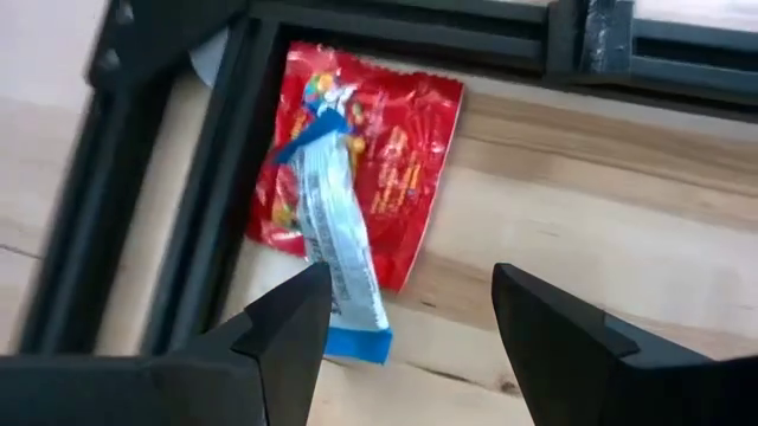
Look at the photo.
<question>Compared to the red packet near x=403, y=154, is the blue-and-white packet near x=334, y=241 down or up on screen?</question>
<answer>down</answer>
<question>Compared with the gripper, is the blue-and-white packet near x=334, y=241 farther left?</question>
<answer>yes</answer>
